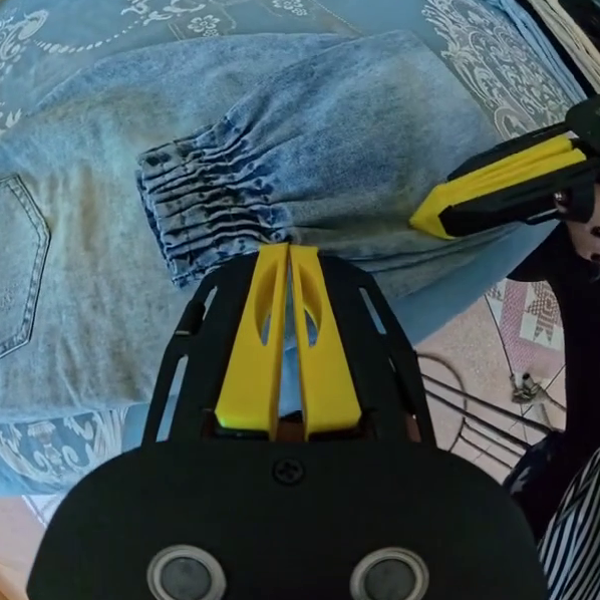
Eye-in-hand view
> Compute the depth of the surface at x=375, y=180 in camera coordinates. Give it in centimeters. Answer in a sentence.
Looking through the camera, the surface at x=375, y=180 is about 25cm away.
> Now find how far the surface at x=375, y=180 is from the surface at x=132, y=244. Give it in centimeters. Answer in a sentence.
From the surface at x=132, y=244 to the surface at x=375, y=180 it is 25cm.
> How far away from the viewer does the surface at x=346, y=396 sit in centimeters? Answer in a sentence.
Looking through the camera, the surface at x=346, y=396 is about 7cm away.
> At what distance from the camera does the surface at x=403, y=90 appear in centimeters? Answer in a sentence.
In this image, the depth of the surface at x=403, y=90 is roughly 25cm.
> Give an estimate of the distance between the surface at x=279, y=65 and the surface at x=141, y=375. Give it in centimeters. Answer in a sentence.
The real-world distance between the surface at x=279, y=65 and the surface at x=141, y=375 is approximately 38cm.
> Looking at this photo, what's the depth of the surface at x=387, y=220 in centimeters? Answer in a sentence.
Along the camera's viewing axis, the surface at x=387, y=220 is 25cm out.
> From where this photo was taken, how far away is the surface at x=132, y=244 in centimeters? Answer in a sentence.
The estimated depth of the surface at x=132, y=244 from the camera is 24cm.
> So how far away from us is the surface at x=141, y=375 in this picture in centimeters? Answer in a sentence.
From the viewpoint of this photo, the surface at x=141, y=375 is 23cm away.
